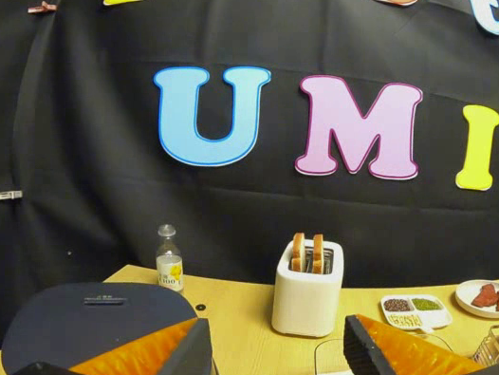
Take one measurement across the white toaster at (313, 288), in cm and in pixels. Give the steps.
True size: about 11.4 cm
Endpoints: (275, 284), (339, 291)
Size in pixels = sqrt((339 - 275)^2 + (291 - 284)^2) = 64 px
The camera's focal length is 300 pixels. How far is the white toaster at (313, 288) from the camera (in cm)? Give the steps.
Depth = focal length * true size / size in pixels = 300 * 11.4 / 64 = 53.4 cm
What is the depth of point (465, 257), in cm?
78.7
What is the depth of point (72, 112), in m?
0.763
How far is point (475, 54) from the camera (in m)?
0.715
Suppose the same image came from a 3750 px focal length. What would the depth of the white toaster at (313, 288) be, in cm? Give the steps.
Depth = focal length * true size / size in pixels = 3750 * 11.4 / 64 = 668.0 cm
